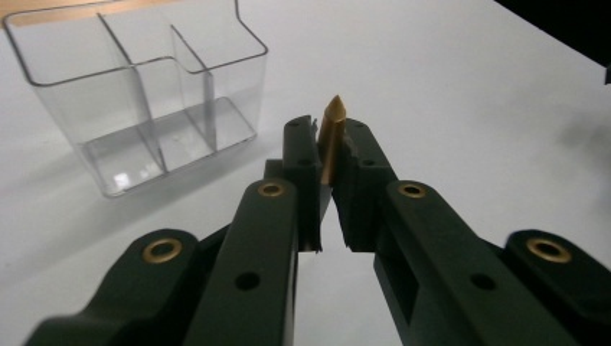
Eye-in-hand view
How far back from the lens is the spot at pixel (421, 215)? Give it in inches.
That's 2.8in.

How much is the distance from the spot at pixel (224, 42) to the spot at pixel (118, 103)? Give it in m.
approx 0.108m

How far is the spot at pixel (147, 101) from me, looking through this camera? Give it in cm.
The camera is 17.7cm from the spot at pixel (147, 101).

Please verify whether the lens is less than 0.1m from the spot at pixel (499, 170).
no

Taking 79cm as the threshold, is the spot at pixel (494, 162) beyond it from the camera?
no

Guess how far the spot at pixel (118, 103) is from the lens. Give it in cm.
The spot at pixel (118, 103) sits about 16.6cm away.

